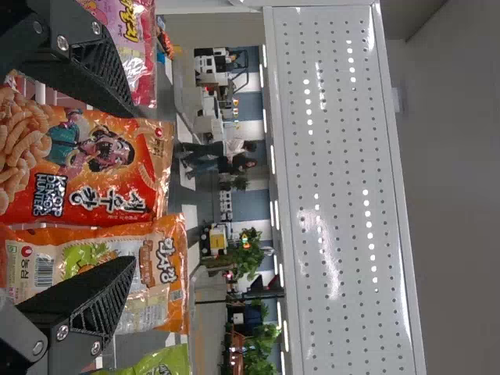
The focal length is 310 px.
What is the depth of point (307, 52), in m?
0.473
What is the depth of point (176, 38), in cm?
226.2
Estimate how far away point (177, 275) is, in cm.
40.6
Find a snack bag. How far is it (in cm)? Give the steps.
Pixel: (76, 167)
Endpoints: (83, 224), (86, 111)
Apparent size = sqrt((86 - 83)**2 + (224 - 111)**2) = 113 px
Actual size ~ 14.4 cm
Depth = focal length * actual size / apparent size = 310 * 14.4 / 113 = 39.5 cm
